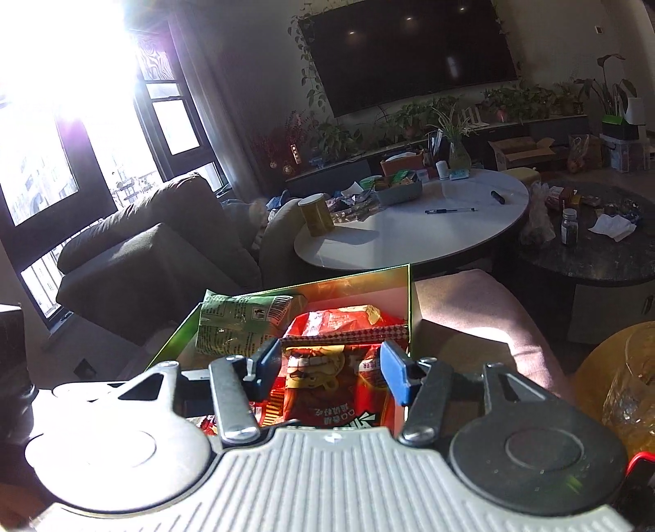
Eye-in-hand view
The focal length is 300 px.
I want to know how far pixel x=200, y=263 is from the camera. Approximately 60.3 centimetres.
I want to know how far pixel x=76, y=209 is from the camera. Approximately 102.5 centimetres.
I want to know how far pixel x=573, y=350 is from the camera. Approximately 55.2 centimetres.
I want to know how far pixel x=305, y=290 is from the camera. Approximately 32.9 centimetres.
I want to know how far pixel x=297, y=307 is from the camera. Approximately 32.5 centimetres.
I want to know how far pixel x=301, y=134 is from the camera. Approximately 225.1 centimetres.
